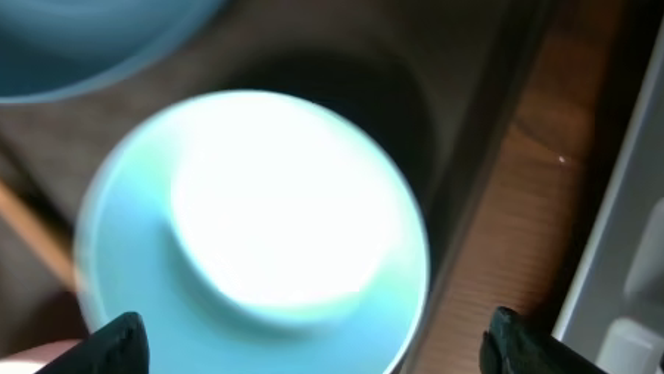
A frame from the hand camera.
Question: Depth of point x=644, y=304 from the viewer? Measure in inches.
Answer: 5.9 in from the camera.

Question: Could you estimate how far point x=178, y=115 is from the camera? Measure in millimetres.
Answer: Close to 160 mm.

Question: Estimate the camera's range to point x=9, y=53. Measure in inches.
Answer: Around 7.4 in.

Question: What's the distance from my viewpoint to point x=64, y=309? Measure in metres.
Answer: 0.215 m, roughly.

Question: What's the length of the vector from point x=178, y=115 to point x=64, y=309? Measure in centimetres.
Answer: Around 12.2 cm, point to point.

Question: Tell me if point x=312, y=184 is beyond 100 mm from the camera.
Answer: Yes

